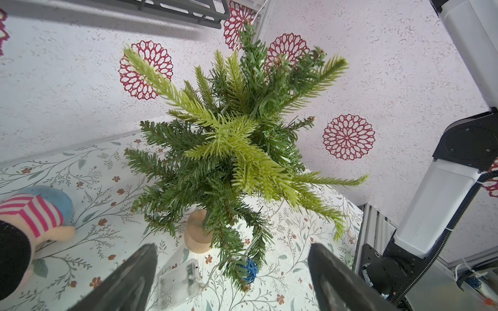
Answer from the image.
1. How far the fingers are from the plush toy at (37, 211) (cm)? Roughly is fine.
approximately 38 cm
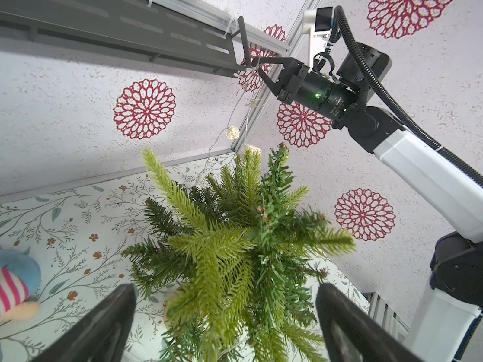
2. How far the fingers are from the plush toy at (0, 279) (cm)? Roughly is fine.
approximately 38 cm
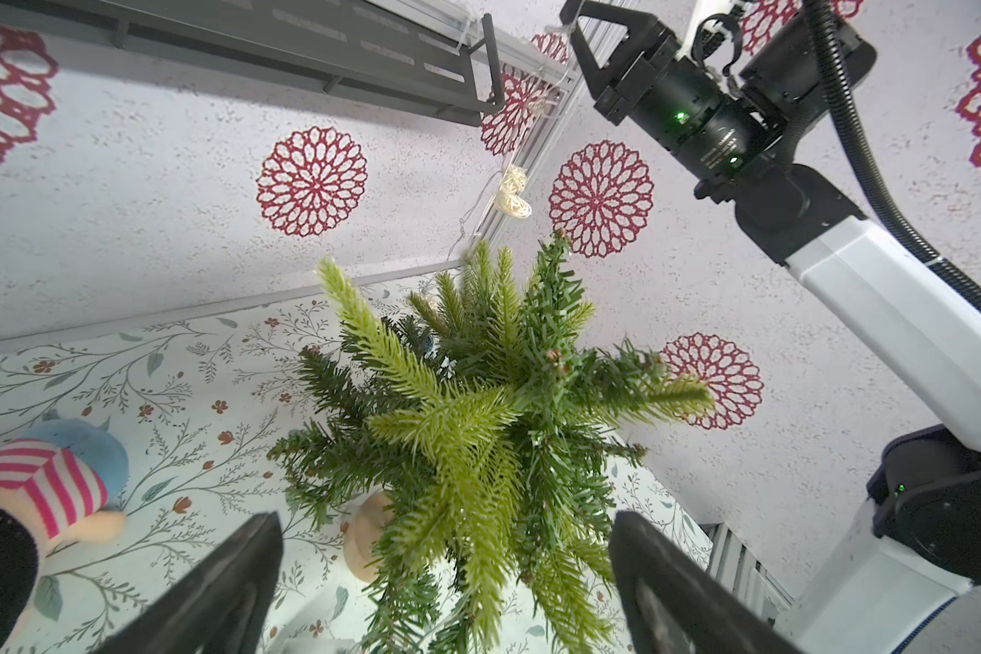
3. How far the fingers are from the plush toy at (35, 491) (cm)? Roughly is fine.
approximately 38 cm
